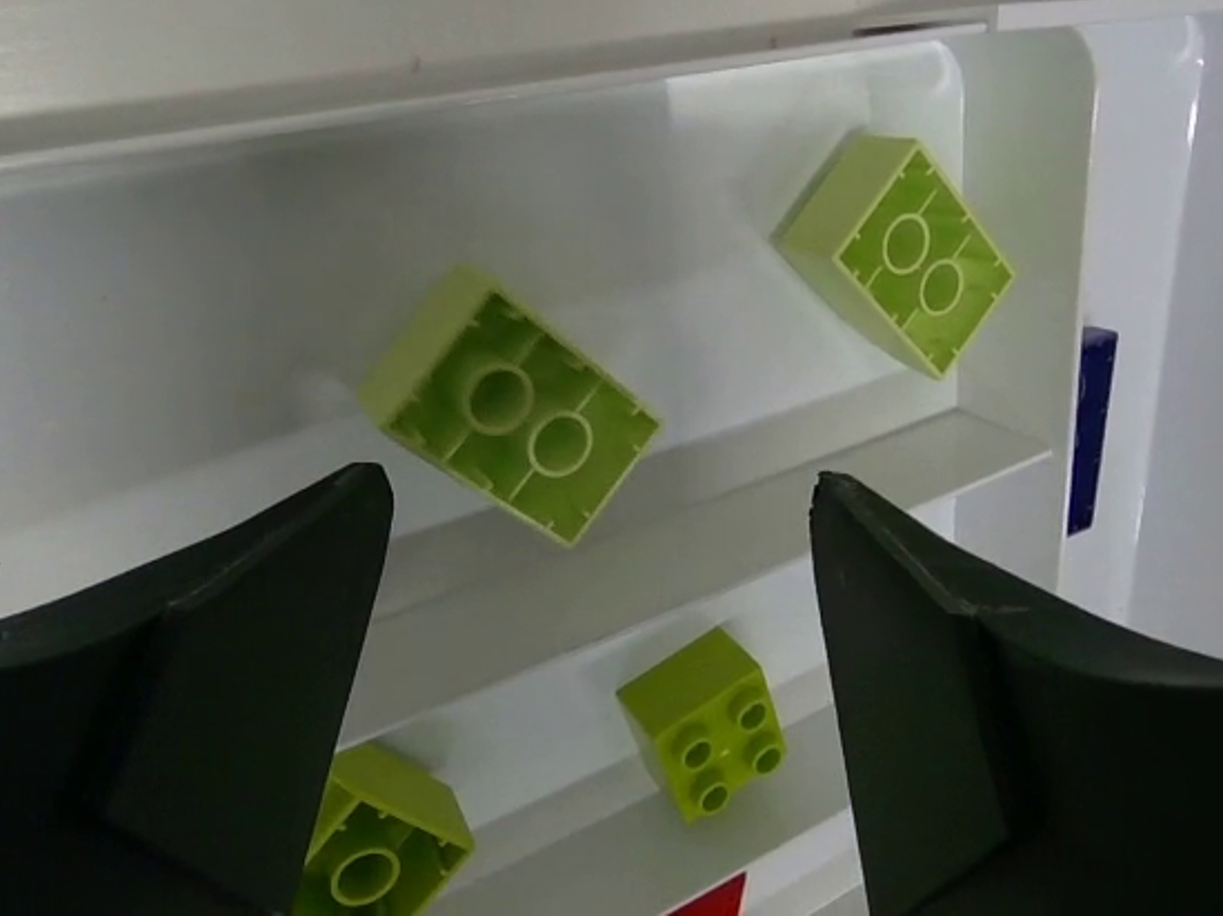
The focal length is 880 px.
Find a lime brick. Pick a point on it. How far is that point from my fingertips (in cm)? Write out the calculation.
Where the fingertips would meet: pixel (589, 488), depth ≈ 14.9 cm
Lime brick: pixel (701, 705), depth ≈ 20.3 cm
Ahead = object depth - fingertip depth = 20.3 - 14.9 = 5.4 cm
Right of the fingertips ≈ 2.4 cm
Down from the fingertips ≈ 5.7 cm
Straight-line distance = √(ahead² + right² + down²) = √(5.4² + 2.4² + 5.7²) = 8.2 cm
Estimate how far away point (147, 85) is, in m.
0.138
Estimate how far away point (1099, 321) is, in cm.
26.4
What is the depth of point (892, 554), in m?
0.102
